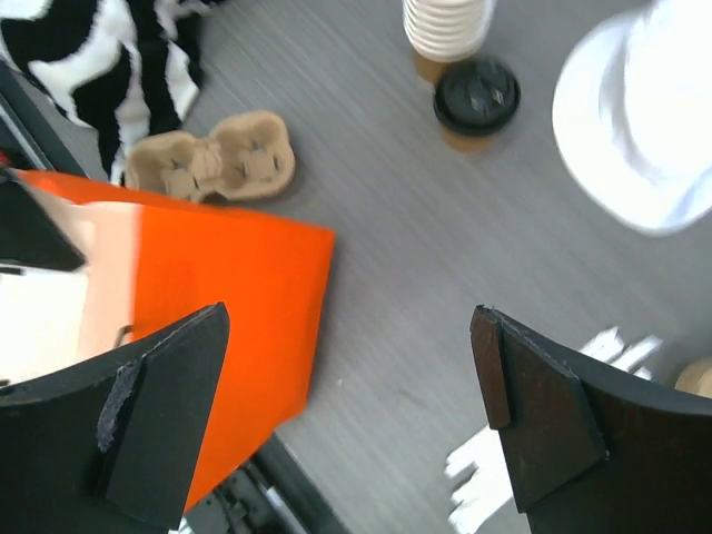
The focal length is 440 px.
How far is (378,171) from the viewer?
1.792 feet

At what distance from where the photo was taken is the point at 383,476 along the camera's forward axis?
493 mm

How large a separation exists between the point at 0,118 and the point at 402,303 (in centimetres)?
62.6

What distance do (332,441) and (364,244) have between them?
9.26 inches

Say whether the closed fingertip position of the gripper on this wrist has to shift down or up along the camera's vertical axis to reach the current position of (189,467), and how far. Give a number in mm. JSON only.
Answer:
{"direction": "down", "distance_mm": 38}

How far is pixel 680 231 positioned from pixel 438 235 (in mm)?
275

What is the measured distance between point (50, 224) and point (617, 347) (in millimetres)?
546

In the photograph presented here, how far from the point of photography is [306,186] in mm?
554

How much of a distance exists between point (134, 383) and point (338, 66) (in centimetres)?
56.4

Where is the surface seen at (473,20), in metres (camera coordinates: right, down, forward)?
(0.111, -0.236, 0.414)

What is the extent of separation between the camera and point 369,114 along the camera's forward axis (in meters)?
0.559

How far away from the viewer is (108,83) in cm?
51.3

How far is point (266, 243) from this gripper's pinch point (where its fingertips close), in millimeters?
229

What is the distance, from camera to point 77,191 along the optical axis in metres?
0.260

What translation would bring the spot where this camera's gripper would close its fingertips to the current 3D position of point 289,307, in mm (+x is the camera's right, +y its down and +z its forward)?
(-63, 22, 273)

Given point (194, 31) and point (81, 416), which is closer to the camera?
point (81, 416)

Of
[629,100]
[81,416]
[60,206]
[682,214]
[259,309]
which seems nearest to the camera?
[81,416]

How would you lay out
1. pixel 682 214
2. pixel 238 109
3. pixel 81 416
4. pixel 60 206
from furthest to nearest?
pixel 238 109
pixel 682 214
pixel 60 206
pixel 81 416

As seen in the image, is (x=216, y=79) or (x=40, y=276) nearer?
(x=40, y=276)

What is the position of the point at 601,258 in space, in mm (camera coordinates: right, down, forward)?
(282, -9, 502)

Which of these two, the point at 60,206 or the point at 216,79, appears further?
the point at 216,79

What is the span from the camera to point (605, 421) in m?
0.073

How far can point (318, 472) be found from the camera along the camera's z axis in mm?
502

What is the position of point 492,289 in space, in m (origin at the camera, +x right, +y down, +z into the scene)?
(0.158, 0.027, 0.510)

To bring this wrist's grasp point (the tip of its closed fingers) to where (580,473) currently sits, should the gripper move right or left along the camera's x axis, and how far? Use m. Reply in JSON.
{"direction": "right", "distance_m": 0.045}

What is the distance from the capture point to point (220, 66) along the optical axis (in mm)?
592

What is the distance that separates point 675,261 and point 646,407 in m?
0.534
